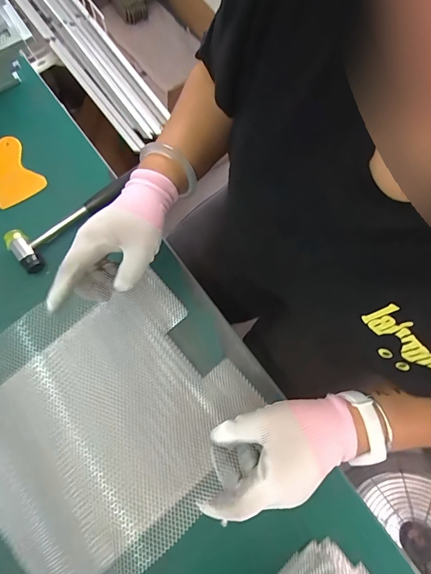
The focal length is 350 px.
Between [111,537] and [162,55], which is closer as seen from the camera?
[111,537]

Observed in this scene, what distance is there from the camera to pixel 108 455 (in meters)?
0.40

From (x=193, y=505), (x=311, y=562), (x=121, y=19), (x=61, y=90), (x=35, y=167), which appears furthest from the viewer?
(x=61, y=90)

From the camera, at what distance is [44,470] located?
391 millimetres

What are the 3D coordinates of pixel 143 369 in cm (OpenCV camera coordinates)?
(-9.2, 10.5, 44.6)

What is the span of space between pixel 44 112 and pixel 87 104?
2.178 feet

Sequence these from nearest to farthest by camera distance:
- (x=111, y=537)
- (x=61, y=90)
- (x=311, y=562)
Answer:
1. (x=111, y=537)
2. (x=311, y=562)
3. (x=61, y=90)

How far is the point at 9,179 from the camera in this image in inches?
19.17

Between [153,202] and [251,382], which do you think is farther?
[251,382]

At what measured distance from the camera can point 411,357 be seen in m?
0.27

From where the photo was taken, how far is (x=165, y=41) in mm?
1034

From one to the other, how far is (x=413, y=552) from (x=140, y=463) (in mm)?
776

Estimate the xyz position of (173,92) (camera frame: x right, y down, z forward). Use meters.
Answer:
(-0.098, -0.459, 0.796)

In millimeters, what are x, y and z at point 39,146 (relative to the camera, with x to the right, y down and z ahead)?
(-253, -203, 496)

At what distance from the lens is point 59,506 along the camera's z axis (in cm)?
37.4

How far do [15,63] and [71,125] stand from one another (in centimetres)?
11.7

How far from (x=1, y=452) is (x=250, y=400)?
0.29 meters

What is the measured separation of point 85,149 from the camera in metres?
0.49

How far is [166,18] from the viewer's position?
1.04 meters

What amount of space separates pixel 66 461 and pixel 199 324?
0.21 metres

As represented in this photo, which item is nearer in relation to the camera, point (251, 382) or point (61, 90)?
point (251, 382)

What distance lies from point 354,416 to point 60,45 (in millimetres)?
909

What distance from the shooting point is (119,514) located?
37.4 centimetres
